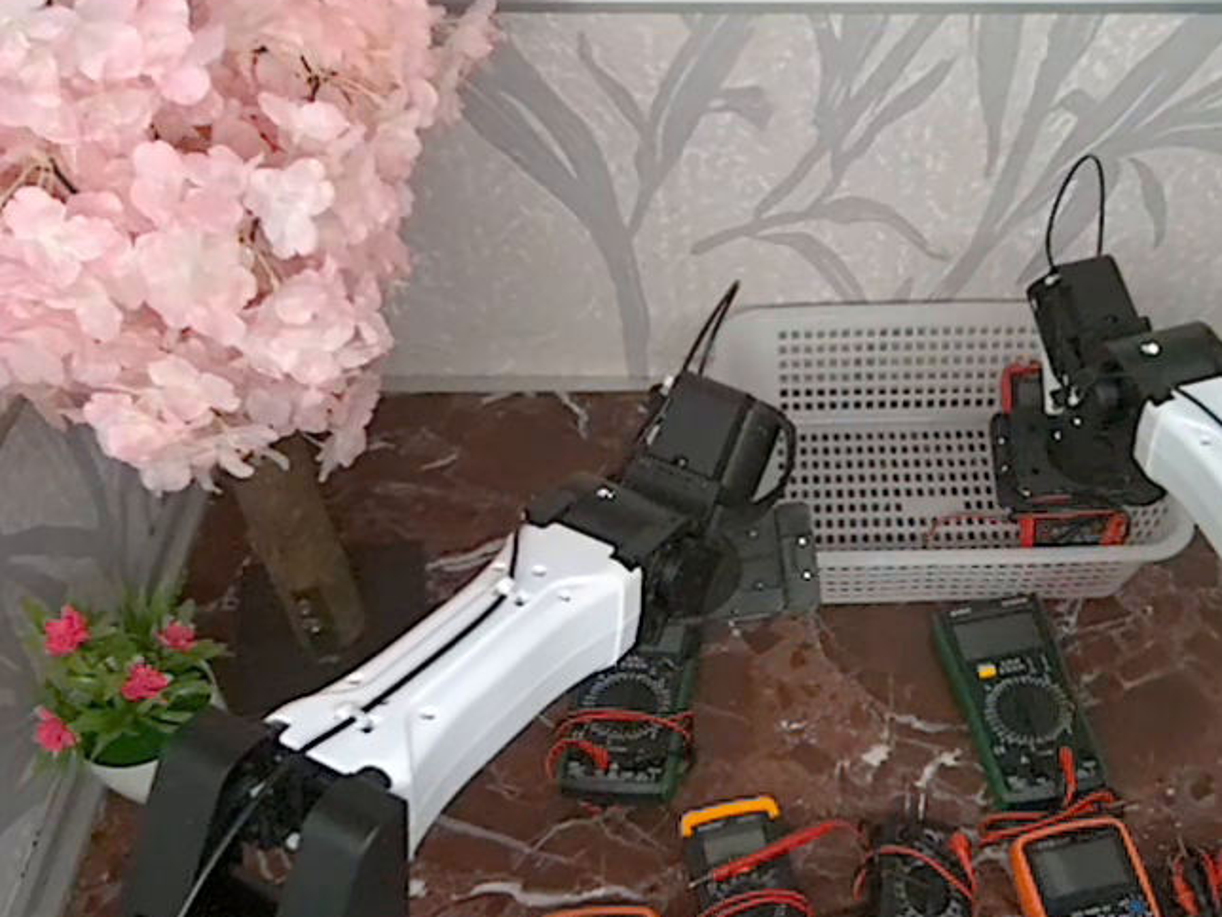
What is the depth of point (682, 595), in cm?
65.7
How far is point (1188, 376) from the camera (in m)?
0.804
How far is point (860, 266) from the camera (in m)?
1.184
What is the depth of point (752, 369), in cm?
114.4
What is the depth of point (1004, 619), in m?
1.059
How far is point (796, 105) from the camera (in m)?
1.066
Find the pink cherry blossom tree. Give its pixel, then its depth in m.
(93, 46), 0.533 m
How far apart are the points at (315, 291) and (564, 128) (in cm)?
46.7
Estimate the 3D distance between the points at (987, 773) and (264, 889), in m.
0.556
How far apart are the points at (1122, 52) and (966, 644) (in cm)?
45.4
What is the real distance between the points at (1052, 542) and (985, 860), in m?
0.238
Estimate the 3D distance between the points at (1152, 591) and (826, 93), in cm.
46.1
